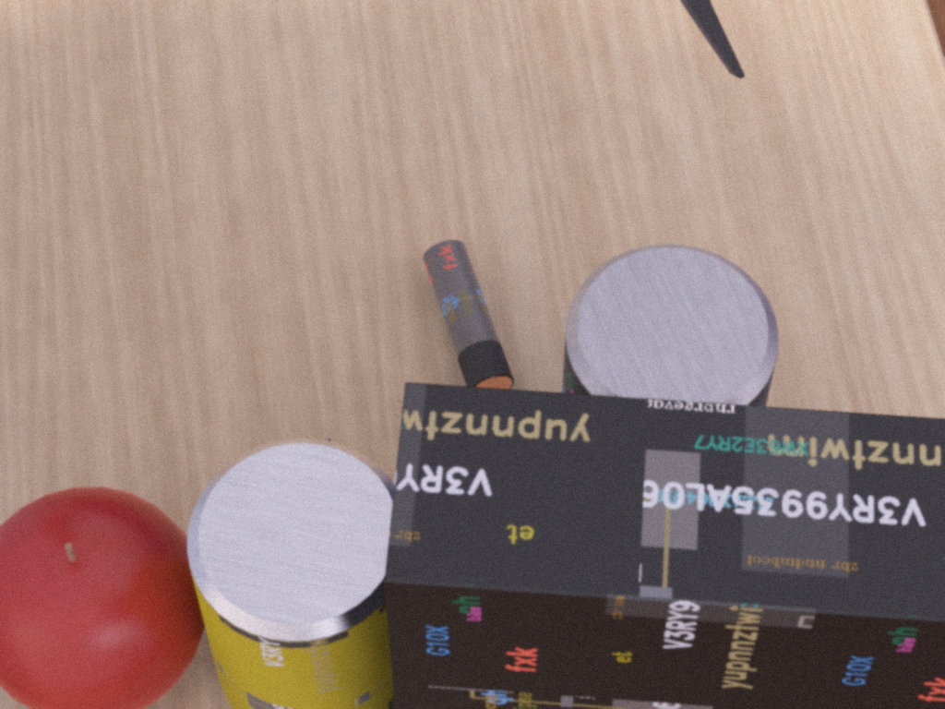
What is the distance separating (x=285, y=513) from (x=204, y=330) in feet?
0.59

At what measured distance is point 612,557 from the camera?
67.2cm

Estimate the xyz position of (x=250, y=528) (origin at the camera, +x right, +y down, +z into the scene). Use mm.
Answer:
(-73, 57, 790)

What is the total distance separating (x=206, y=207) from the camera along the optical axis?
38.72 inches

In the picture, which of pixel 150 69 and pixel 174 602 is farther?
pixel 150 69

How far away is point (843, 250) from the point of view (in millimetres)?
972

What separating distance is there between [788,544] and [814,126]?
1.194 ft

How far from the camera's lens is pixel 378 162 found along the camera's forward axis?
994 mm

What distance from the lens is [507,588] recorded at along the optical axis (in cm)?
66.8

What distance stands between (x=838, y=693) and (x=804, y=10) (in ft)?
1.33

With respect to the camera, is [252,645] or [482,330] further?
[482,330]

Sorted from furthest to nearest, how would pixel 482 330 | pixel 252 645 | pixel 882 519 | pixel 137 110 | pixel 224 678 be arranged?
pixel 137 110 > pixel 482 330 > pixel 224 678 > pixel 252 645 > pixel 882 519

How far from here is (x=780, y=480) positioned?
684 mm

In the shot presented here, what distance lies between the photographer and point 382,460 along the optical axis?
3.038ft

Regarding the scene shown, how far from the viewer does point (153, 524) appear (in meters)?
0.84

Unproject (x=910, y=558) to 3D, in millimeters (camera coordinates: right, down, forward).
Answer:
(123, 57, 672)

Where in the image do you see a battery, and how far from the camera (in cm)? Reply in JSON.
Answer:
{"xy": [467, 316], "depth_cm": 93.6}

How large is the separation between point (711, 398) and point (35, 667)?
249 millimetres
